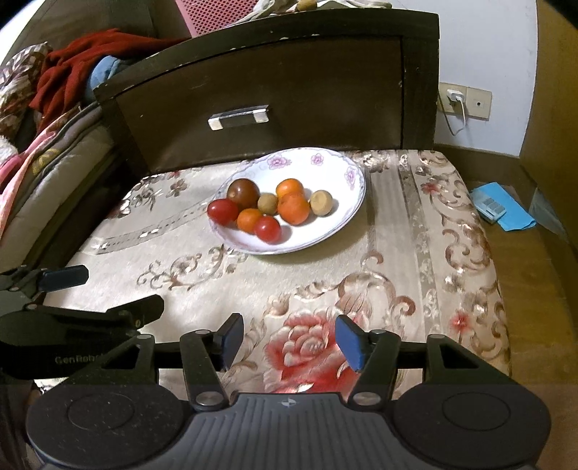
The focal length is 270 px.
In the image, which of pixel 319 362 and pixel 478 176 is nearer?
pixel 319 362

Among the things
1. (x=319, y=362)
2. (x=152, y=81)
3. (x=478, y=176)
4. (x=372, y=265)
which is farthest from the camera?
(x=478, y=176)

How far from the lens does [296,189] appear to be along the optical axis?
0.303m

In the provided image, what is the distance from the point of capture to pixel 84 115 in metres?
0.345

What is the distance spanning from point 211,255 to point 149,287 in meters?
0.090

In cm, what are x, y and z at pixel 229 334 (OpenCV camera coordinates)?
(-2.4, 3.1, 10.1)

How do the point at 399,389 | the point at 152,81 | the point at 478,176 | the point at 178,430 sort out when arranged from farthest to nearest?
the point at 478,176, the point at 152,81, the point at 399,389, the point at 178,430

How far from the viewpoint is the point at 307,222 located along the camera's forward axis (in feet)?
0.966

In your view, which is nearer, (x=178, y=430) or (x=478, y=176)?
(x=178, y=430)

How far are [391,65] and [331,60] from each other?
0.075m

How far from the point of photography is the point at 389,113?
303mm

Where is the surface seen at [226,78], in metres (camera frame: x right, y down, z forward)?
(-0.089, -0.241, 0.303)

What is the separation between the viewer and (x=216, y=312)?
256mm

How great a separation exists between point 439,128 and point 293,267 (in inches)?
26.32

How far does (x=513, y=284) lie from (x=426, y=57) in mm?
530

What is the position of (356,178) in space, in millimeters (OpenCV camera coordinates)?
(73, -86, 286)

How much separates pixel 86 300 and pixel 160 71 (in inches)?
13.82

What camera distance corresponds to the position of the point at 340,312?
0.227 meters

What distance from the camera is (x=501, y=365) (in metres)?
0.154

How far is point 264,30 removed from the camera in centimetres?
24.1

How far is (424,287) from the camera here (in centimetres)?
21.9

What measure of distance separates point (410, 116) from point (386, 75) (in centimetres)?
6.5

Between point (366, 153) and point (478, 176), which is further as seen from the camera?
point (478, 176)
